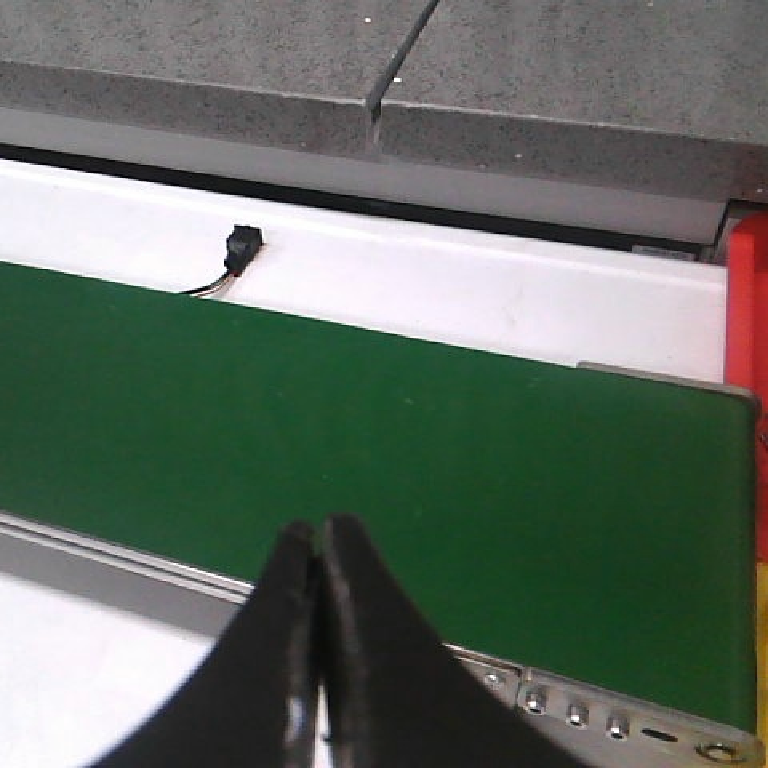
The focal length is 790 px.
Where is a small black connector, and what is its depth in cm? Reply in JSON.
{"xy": [247, 239], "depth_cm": 55.4}
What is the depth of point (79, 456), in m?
0.368
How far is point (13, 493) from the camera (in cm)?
35.7
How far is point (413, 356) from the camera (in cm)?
38.9
